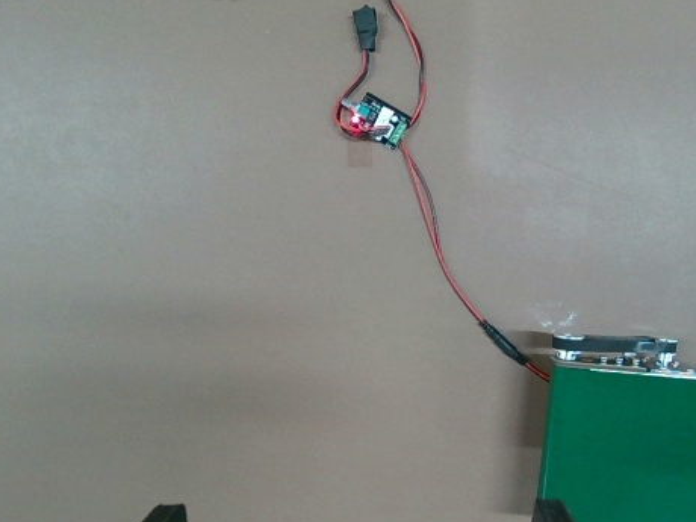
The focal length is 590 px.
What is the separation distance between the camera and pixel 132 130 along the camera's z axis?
1.927ft

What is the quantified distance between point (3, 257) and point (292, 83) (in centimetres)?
33.1

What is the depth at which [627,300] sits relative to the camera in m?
0.55

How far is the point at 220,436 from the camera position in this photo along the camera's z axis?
59.5 centimetres

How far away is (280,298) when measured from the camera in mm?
582

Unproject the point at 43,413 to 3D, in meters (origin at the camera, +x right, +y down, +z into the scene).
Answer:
(-0.307, 0.155, 0.610)

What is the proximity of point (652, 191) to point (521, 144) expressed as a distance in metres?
0.14

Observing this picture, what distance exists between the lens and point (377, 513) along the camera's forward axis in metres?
0.58

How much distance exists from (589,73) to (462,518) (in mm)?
455

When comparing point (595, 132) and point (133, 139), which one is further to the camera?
point (133, 139)

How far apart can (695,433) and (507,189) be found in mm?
279

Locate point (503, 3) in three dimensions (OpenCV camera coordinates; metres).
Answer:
(0.145, -0.240, 0.548)

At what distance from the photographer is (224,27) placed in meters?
0.57

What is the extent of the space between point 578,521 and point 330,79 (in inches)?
18.35

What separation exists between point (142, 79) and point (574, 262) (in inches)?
17.66

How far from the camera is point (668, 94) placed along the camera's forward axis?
21.12 inches

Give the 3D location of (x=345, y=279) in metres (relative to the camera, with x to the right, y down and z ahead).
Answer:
(-0.001, 0.018, 0.575)

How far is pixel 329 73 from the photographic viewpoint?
22.33 inches

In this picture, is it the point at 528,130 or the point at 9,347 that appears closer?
the point at 528,130

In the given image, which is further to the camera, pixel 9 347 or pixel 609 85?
pixel 9 347

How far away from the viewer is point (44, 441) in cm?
61.2
